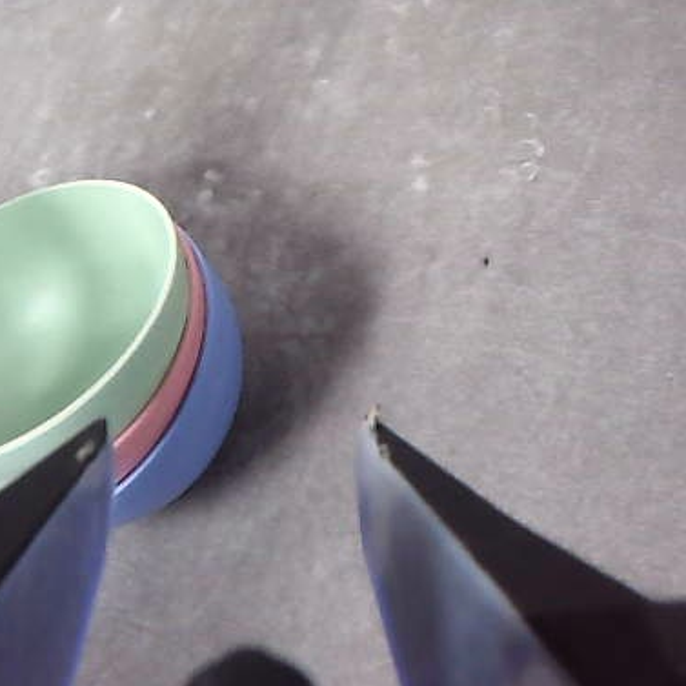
Q1. Which way should the red bowl at (181, 375) slide to get closer to the centre of the photo, right or left?
A1. Right.

Q2. If the wrist turned the camera toward the red bowl at (181, 375), would it be turning right or left?
A2. Left.

